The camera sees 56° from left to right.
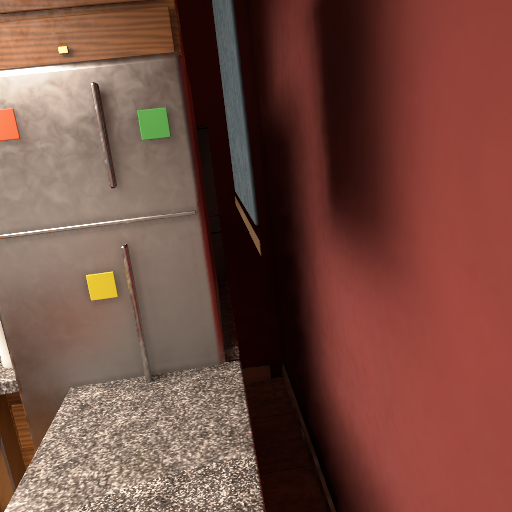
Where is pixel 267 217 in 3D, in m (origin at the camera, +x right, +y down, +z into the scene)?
(0.079, -0.265, 3.279)

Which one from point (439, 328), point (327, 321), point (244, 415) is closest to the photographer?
point (439, 328)

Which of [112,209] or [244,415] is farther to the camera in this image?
[112,209]

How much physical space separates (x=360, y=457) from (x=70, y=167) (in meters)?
1.420

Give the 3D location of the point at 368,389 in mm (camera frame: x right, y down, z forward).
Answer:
(337, 400, 1426)

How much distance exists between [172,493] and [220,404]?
0.411 m

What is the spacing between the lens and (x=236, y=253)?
10.880ft

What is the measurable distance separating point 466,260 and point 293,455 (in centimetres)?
224.5

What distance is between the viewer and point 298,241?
91.00 inches

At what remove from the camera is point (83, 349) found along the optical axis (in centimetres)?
181.8

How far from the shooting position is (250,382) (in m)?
3.540

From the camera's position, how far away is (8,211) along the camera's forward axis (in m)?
1.670

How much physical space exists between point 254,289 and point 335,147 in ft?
6.743

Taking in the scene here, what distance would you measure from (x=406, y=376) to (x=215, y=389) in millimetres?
815

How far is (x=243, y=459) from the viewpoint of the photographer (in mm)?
1326

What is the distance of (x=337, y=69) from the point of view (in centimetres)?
130.7

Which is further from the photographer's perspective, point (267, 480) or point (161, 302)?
point (267, 480)

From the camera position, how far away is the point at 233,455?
1.347 meters

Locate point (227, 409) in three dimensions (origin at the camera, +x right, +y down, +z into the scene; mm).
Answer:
(-94, 509, 1578)

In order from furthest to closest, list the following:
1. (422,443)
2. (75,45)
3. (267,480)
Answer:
(267,480)
(75,45)
(422,443)

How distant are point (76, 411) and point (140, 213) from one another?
0.733 metres

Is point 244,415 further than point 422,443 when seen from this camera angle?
Yes

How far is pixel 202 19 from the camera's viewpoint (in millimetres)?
2941
